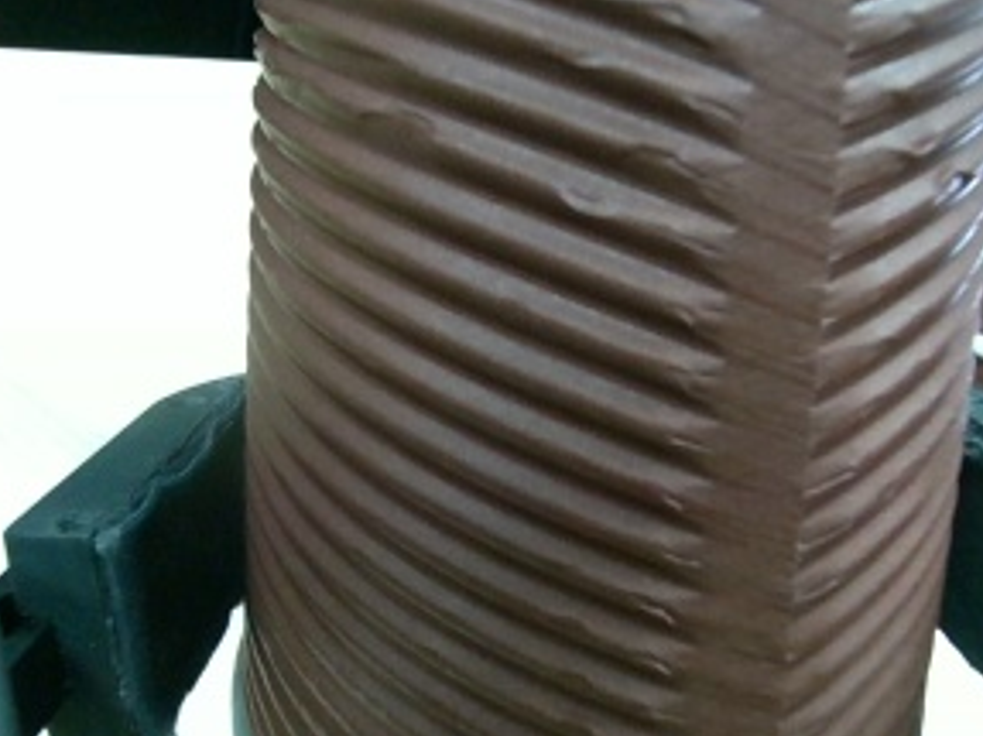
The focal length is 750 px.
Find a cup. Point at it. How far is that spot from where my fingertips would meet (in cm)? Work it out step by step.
Where the fingertips would meet: at (567, 415), depth ≈ 11.2 cm
Cup: at (604, 388), depth ≈ 5.1 cm
Ahead = object depth - fingertip depth = 5.1 - 11.2 = -6.1 cm
Right of the fingertips ≈ -0.2 cm
Down from the fingertips ≈ -0.5 cm
Distance = √(ahead² + right² + down²) = √((-6.1)² + (-0.2)² + (-0.5)²) = 6.1 cm
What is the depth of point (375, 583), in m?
0.060
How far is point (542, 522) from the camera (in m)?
0.054
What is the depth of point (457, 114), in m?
0.050
